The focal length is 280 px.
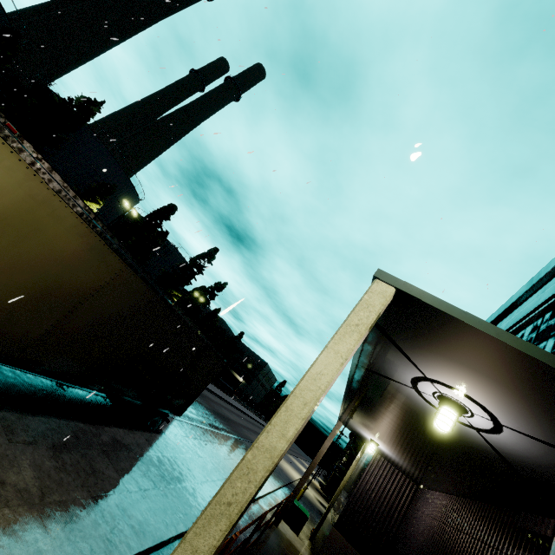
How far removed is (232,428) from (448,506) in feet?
78.6

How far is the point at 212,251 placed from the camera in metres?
54.1

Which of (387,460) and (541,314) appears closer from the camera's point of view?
(541,314)

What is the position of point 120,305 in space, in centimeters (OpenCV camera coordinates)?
(-356, 64, 628)

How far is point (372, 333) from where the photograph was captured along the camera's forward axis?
426 centimetres

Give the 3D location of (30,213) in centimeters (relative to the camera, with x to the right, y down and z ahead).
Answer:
(-372, -96, 418)

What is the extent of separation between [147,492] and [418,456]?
7.27 meters

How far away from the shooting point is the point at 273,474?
22.5 meters

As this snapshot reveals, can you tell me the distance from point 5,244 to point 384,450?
1282cm

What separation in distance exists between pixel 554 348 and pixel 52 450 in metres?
8.58

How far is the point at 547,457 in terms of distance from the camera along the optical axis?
138 inches

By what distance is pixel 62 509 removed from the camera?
4504 mm

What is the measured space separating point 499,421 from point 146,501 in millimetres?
7324

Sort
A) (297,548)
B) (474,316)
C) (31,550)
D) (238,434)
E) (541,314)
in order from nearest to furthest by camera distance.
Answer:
(474,316)
(31,550)
(541,314)
(297,548)
(238,434)

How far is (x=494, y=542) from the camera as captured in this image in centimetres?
574

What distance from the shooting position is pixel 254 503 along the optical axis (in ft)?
43.7

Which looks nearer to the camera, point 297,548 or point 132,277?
point 132,277

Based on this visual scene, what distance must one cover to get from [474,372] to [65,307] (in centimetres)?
671

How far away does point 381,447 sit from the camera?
419 inches

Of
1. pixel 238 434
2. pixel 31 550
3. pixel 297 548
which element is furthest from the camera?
pixel 238 434

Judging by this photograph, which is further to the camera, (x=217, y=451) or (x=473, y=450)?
(x=217, y=451)

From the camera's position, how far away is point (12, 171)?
3793mm

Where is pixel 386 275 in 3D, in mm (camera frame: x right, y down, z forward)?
(1239, -25, 3160)
